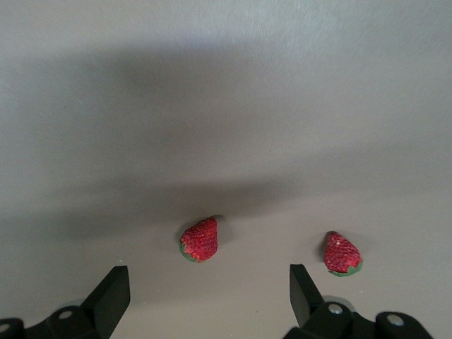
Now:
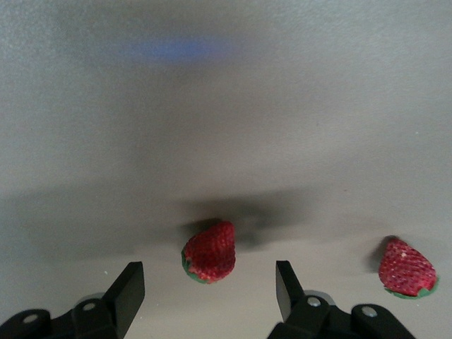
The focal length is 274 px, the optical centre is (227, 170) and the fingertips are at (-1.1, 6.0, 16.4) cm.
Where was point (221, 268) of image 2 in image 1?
[207, 250]
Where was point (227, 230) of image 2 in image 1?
[211, 223]
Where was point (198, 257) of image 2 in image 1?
[191, 240]
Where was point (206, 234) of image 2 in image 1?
[197, 225]
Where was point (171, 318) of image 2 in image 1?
[167, 303]
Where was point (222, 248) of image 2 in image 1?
[208, 236]
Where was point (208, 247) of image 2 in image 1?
[198, 234]
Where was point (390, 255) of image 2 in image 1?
[330, 244]
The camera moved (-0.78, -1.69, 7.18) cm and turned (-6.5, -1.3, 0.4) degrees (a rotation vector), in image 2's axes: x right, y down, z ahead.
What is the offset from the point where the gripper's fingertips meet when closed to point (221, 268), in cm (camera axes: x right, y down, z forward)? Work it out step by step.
In image 1: (207, 250)
Lens distortion: small
With the camera's turn undone = (207, 250) rotated by (6.5, 1.3, -0.4) degrees = (214, 217)
Shift in y = 217 - 268 = -51 px
Pixels from centre = 217 - 170 = 47 px
Depth = (focal length × move down - pixels from centre × move ahead) / shift = (274 × (-1.69) - 47 × 7.18) / (-51) = (-463.06 - 337.46) / (-51) = -800.52 / (-51) = 15.7 cm
Right of the camera = (x - centre x) × depth / focal length = (221 - 227) × 15.7 / 274 = -0.3 cm
Down from the camera = (y - centre y) × depth / focal length = (268 - 170) × 15.7 / 274 = 5.6 cm
From the fingertips = (right, down, depth) - fingertips = (-0.3, 5.6, 15.7) - (-1.1, 6.0, 16.4) = (0.8, -0.4, -0.7) cm
Is that point where the fingertips would close? yes
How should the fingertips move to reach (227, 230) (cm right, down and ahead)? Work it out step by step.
In image 1: (211, 223)
Lens distortion: small
With the camera's turn undone = (211, 223) rotated by (6.5, 1.3, -0.4) degrees = (218, 191)
Shift in y = 191 - 230 = -39 px
Pixels from centre = 191 - 170 = 21 px
Depth = (focal length × move down - pixels from centre × move ahead) / shift = (274 × (-1.69) - 21 × 7.18) / (-39) = (-463.06 - 150.78) / (-39) = -613.84 / (-39) = 15.7 cm
Right of the camera = (x - centre x) × depth / focal length = (227 - 227) × 15.7 / 274 = 0.0 cm
Down from the camera = (y - centre y) × depth / focal length = (230 - 170) × 15.7 / 274 = 3.4 cm
From the fingertips = (right, down, depth) - fingertips = (0.0, 3.4, 15.7) - (-1.1, 6.0, 16.4) = (1.1, -2.6, -0.7) cm
Is that point where the fingertips would close? no
